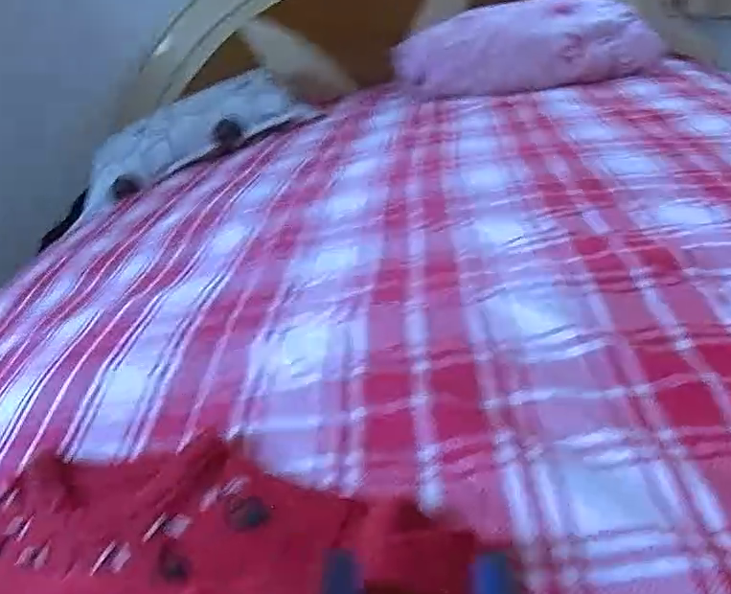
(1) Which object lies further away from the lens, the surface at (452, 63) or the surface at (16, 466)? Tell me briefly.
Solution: The surface at (452, 63) is further away.
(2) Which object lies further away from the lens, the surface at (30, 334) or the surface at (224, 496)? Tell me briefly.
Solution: The surface at (30, 334) is further away.
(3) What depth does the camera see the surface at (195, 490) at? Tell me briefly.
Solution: Roughly 29.3 centimetres from the viewpoint.
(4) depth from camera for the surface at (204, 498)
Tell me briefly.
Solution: About 28.4 centimetres.
